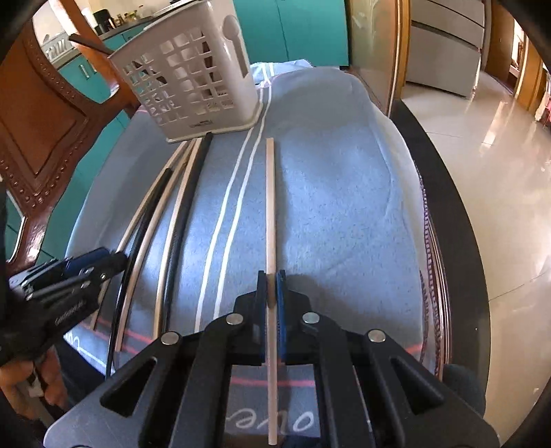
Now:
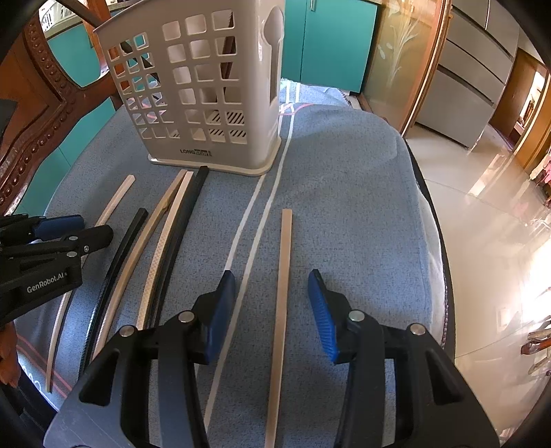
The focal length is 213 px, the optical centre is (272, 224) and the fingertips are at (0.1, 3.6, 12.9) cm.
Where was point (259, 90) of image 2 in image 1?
[231, 69]
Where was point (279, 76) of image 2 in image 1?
[247, 59]
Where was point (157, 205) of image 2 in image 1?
[179, 162]
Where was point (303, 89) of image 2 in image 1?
[276, 66]
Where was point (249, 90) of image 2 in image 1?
[224, 70]
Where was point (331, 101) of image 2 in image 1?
[297, 68]
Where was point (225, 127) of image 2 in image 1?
[217, 99]
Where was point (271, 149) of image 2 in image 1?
[255, 109]
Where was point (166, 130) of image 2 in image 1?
[176, 113]
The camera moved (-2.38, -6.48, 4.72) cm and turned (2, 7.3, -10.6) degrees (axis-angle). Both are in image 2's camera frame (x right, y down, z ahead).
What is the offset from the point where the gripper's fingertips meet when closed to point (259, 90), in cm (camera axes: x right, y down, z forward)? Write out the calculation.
Match in image 1: (231, 69)
Lens distortion: too large to triangulate
Depth by eye ≈ 11.4 cm
Right of the camera ≈ -0.8 cm
Down from the camera ≈ -8.4 cm
Offset = (right, down, depth) - fingertips = (-0.8, -8.4, 11.4) - (0.1, 3.6, 12.9) = (-0.9, -12.0, -1.5) cm
Is that point where the fingertips would close? no
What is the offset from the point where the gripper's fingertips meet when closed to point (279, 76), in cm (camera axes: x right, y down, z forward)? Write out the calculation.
Match in image 1: (247, 59)
Lens distortion: noticeable, but triangulation still works here
With the camera's turn undone = (247, 59) rotated by (-2, -7.3, 10.6) degrees = (250, 64)
Shift in x = 250 - 279 = -29 px
Pixels from centre = 250 - 272 = -22 px
Depth = (focal length × move right - pixels from centre × move ahead) / shift = (213 × (-2.38) - (-22) × 4.72) / (-29) = (-506.94 - (-103.84)) / (-29) = -403.1 / (-29) = 13.9 cm
Right of the camera ≈ 0.6 cm
Down from the camera ≈ -11.7 cm
Offset = (right, down, depth) - fingertips = (0.6, -11.7, 13.9) - (0.1, 3.6, 12.9) = (0.5, -15.3, 1.0) cm
Is that point where the fingertips would close? no
